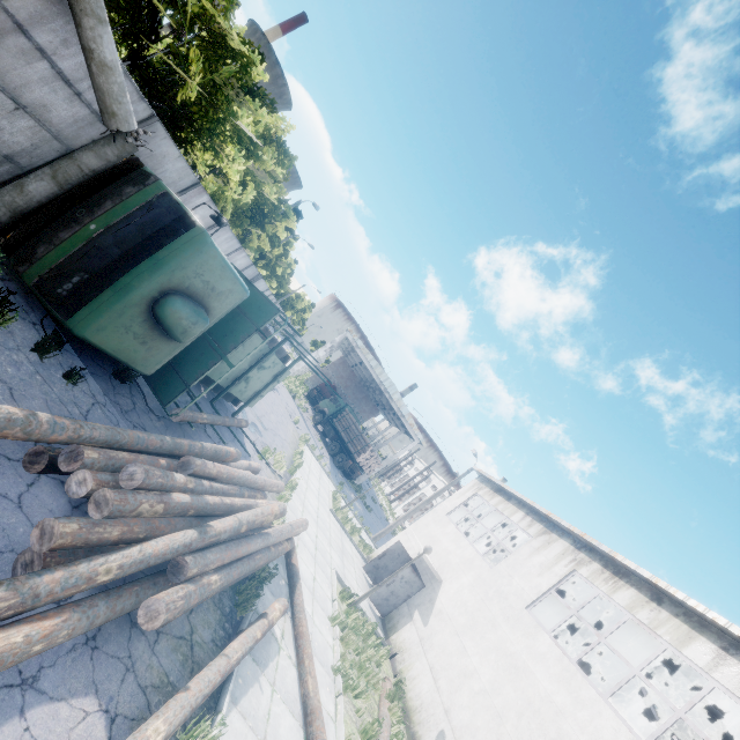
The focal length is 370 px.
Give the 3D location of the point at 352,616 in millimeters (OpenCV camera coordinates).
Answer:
(-574, 7907, 11852)

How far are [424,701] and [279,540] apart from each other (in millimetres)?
7722

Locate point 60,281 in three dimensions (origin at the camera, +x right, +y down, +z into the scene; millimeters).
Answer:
(-5352, -1531, 6402)

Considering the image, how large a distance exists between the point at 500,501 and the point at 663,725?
412 inches

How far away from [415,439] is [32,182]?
34.7 meters

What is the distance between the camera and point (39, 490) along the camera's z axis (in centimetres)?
455

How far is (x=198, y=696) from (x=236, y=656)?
3.40ft

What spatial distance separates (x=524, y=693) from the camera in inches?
382

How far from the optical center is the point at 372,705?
9.63 metres

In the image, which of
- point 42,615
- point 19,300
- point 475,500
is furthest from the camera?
point 475,500

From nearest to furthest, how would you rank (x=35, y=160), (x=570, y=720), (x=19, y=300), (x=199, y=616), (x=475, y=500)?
1. (x=199, y=616)
2. (x=19, y=300)
3. (x=35, y=160)
4. (x=570, y=720)
5. (x=475, y=500)

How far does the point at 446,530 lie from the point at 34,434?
707 inches

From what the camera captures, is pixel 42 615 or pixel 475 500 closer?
pixel 42 615

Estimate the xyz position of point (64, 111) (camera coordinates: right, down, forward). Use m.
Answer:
(-5.63, -4.76, 6.82)

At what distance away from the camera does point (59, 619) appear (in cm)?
350

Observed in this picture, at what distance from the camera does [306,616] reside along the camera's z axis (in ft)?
30.0

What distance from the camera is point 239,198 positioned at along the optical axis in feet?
48.6

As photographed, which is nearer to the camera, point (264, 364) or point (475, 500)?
point (264, 364)

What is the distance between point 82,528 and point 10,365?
10.0 ft

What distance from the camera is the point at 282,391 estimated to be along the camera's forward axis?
3067 centimetres

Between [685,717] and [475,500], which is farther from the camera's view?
[475,500]

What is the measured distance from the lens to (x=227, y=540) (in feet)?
21.9

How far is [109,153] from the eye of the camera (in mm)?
6516
